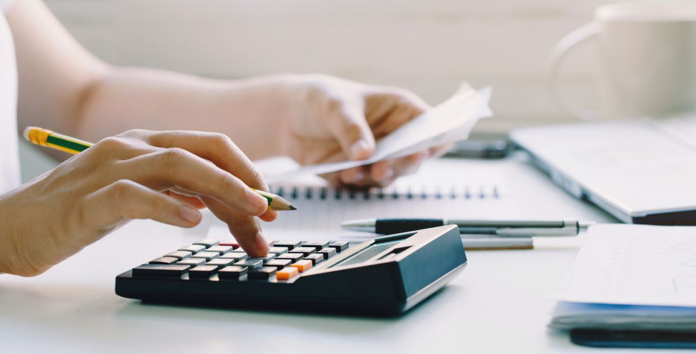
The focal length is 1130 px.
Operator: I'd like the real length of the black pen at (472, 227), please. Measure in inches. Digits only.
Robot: 5.8
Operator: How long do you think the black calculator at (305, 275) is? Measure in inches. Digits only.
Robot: 6.7
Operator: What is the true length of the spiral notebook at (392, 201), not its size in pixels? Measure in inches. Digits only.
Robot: 8.2
